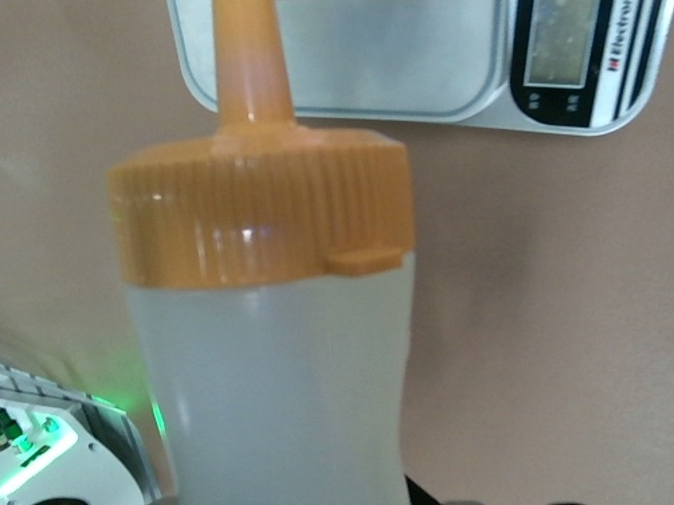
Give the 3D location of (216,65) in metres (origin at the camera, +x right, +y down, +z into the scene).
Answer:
(-0.022, -0.035, 0.100)

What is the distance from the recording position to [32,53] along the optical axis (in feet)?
1.106

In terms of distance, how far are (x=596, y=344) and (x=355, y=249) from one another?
0.225 metres

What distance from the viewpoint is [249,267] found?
0.272 feet

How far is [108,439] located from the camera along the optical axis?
0.541 metres

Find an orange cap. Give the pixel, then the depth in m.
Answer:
(262,218), 0.082 m

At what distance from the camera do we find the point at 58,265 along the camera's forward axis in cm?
43.2

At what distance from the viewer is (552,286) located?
0.843 ft

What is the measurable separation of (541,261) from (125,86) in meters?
0.257

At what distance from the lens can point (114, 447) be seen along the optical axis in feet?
1.784

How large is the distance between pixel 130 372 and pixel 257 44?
1.405ft

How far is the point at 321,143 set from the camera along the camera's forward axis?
3.30 inches

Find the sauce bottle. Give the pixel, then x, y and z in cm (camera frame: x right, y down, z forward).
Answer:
(277, 414), at (-1.0, 2.7, 8.6)

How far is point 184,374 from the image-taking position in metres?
0.088

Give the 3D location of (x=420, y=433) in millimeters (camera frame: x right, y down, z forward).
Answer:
(57, 122, 343)

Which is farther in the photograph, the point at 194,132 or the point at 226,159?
the point at 194,132

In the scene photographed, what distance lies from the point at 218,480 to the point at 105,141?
0.308m

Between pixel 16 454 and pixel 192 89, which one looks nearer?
pixel 192 89

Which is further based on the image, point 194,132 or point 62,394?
point 62,394
